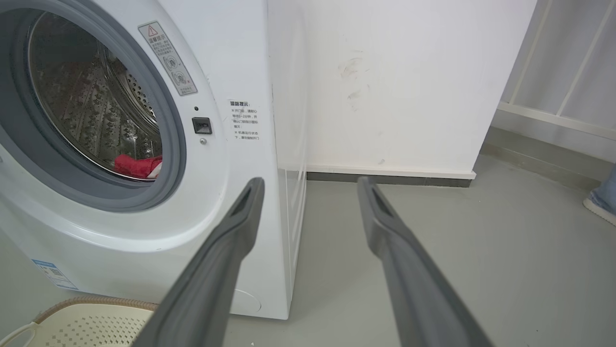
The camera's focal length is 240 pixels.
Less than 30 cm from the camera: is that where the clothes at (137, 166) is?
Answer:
No
